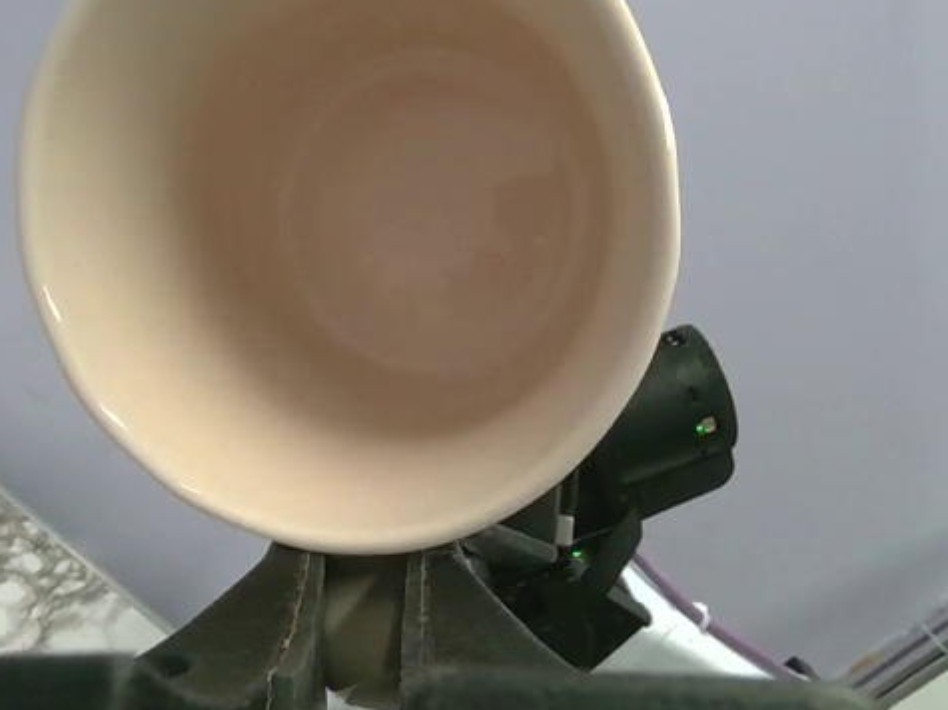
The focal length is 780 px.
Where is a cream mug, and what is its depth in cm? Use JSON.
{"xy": [350, 202], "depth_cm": 16.1}
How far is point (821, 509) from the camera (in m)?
0.705
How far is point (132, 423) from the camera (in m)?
0.112
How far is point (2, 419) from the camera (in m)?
0.782
